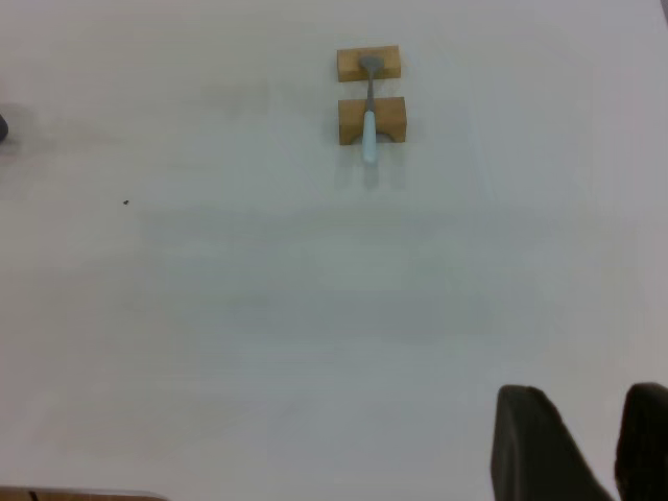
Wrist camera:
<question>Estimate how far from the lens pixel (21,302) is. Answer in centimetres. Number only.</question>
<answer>51.7</answer>
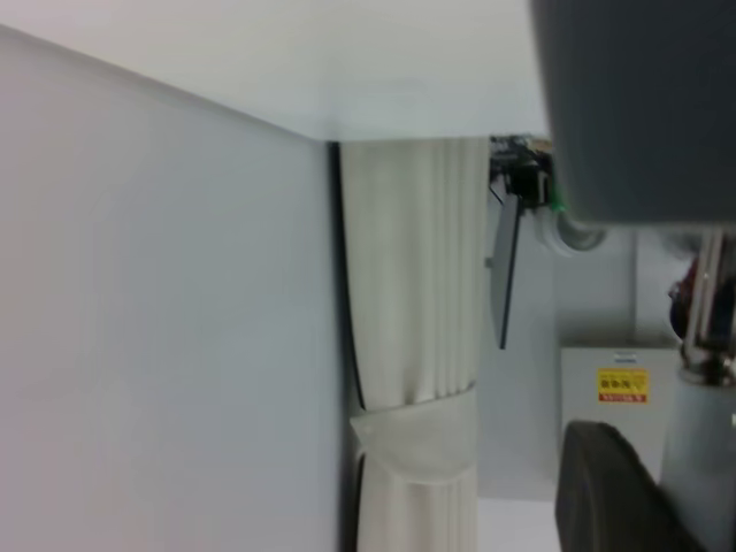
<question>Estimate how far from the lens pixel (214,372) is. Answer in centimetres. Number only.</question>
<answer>54.1</answer>
